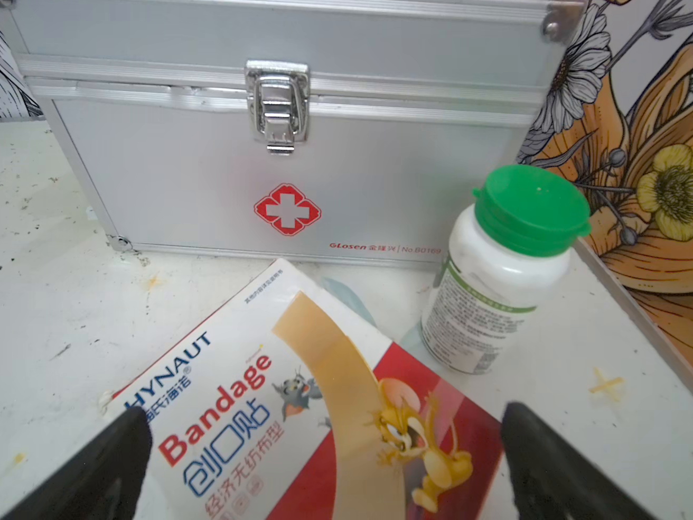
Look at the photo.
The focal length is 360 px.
Operator: How much should the hand move up or down, in its own frame, to line up with the silver first-aid case seen at column 282, row 105?
[1] up 5.6cm [2] down 5.6cm
Robot: 1
Operator: Is the pointing axis of your fingers within 3cm of the HYNAUT bandage box seen at column 293, row 407?
[1] Yes [2] No
Robot: 2
Operator: What's the camera's distance to the white bottle seen at column 495, row 282?
[1] 29.4cm [2] 15.1cm
Robot: 2
